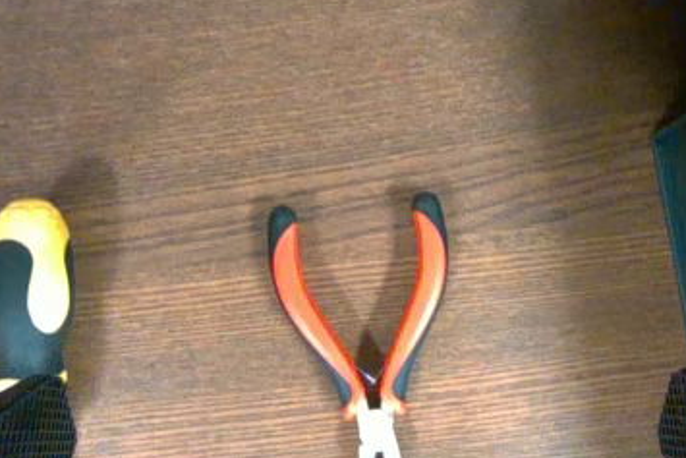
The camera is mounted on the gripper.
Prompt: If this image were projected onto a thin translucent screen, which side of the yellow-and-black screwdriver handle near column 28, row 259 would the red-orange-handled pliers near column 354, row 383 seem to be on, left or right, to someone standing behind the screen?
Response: left

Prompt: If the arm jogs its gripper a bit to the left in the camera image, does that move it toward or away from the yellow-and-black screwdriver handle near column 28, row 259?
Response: toward

